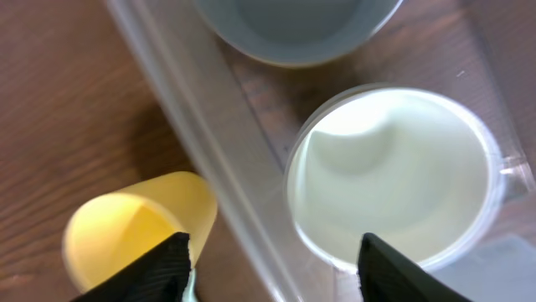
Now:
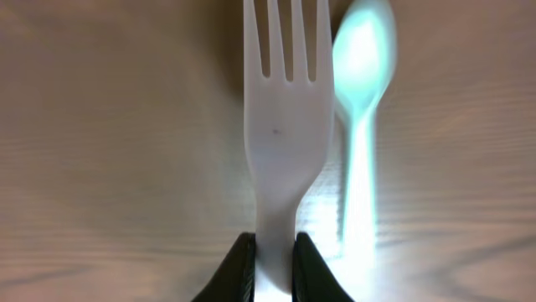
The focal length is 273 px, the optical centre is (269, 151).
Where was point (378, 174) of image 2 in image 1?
out of view
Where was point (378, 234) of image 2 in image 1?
out of view
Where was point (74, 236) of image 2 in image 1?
out of view
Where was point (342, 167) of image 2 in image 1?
out of view
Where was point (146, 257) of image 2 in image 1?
out of view
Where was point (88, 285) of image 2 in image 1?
out of view
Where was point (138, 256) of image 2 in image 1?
out of view
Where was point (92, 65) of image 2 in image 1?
out of view
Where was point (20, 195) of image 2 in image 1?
out of view
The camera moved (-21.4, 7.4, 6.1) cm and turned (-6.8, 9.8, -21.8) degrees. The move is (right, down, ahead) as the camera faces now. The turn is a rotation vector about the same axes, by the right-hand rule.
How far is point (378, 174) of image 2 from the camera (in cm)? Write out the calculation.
Same point in image 1: out of view, so can't triangulate
Estimated depth ~ 19.4 cm
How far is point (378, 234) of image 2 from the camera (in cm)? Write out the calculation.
Same point in image 1: out of view, so can't triangulate
Estimated depth ~ 20.7 cm
